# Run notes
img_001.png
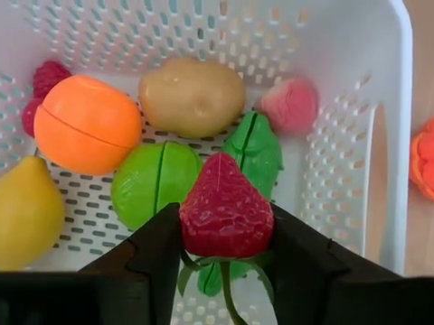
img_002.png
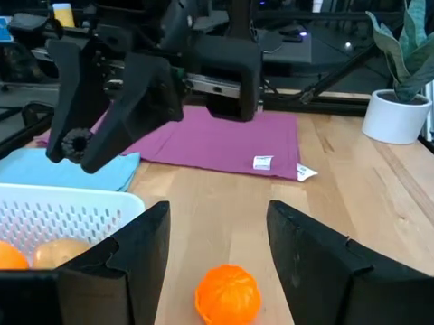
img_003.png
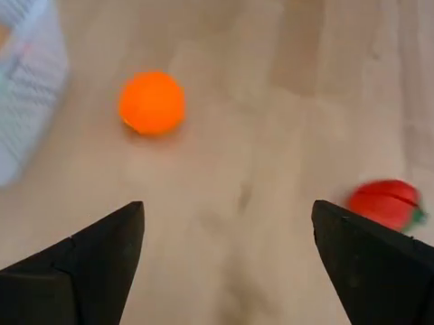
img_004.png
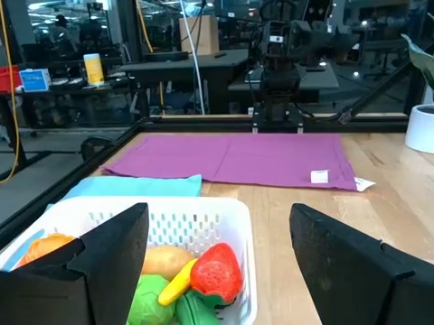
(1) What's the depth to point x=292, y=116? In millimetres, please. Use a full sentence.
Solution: The range from the camera to point x=292, y=116 is 734 mm.
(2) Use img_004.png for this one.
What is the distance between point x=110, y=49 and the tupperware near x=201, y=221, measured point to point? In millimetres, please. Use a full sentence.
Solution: A string stretched from point x=110, y=49 to the tupperware near x=201, y=221 would measure 3513 mm.
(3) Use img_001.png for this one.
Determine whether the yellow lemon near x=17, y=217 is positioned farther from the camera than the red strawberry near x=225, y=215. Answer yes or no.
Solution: yes
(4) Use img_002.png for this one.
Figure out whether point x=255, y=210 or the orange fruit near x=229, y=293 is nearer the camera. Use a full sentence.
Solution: Of the orange fruit near x=229, y=293 and point x=255, y=210, the shallower in depth is the orange fruit near x=229, y=293.
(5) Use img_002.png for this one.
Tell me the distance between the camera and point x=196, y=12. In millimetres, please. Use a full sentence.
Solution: Looking through the camera, point x=196, y=12 is about 211 mm away.
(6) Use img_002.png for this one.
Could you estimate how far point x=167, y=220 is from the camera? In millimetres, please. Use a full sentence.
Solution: The photo places point x=167, y=220 at a depth of 95 mm.
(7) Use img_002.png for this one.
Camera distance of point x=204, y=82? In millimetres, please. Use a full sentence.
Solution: From the lens, point x=204, y=82 is about 189 mm away.
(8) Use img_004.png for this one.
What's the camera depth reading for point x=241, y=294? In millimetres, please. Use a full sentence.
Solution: The estimated depth of point x=241, y=294 from the camera is 230 mm.
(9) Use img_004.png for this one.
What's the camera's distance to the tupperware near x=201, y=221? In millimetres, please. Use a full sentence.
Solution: From the lens, the tupperware near x=201, y=221 is about 294 mm away.
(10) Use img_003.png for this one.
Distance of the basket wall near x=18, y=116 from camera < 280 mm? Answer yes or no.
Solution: yes
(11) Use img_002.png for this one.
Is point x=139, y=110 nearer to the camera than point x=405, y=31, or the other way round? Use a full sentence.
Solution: Of point x=405, y=31 and point x=139, y=110, the lower depth value goes to point x=139, y=110.
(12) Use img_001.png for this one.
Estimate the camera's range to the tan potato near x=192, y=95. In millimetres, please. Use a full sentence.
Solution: The distance from the camera to the tan potato near x=192, y=95 is 147 mm.
